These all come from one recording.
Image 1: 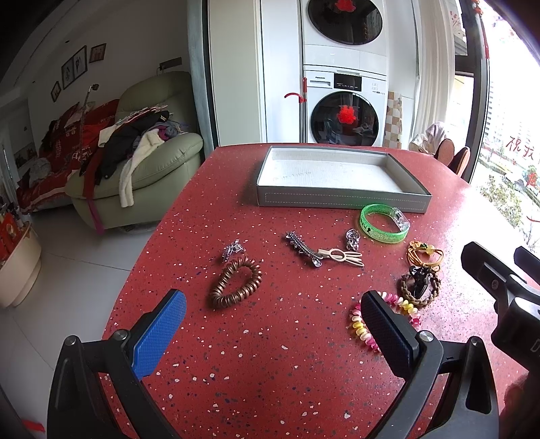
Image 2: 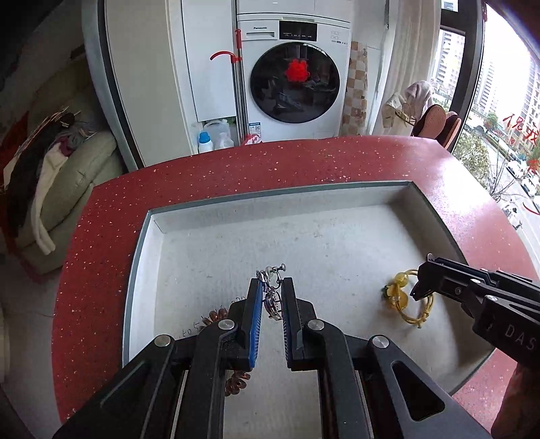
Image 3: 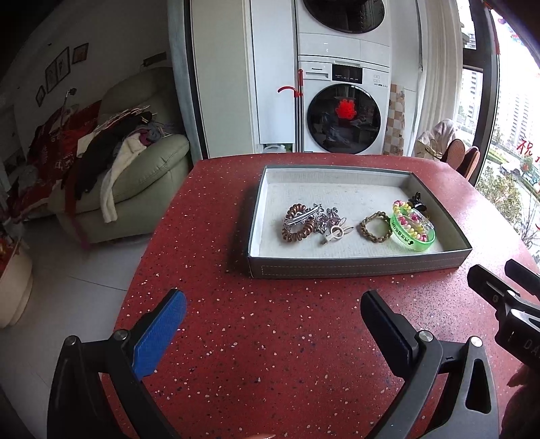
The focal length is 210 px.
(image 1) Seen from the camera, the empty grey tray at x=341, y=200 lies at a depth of 0.291m.
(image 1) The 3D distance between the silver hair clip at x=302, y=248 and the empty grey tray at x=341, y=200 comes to 0.110m.
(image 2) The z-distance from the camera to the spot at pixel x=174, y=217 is 0.184m.
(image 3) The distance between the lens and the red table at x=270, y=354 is 0.159m.
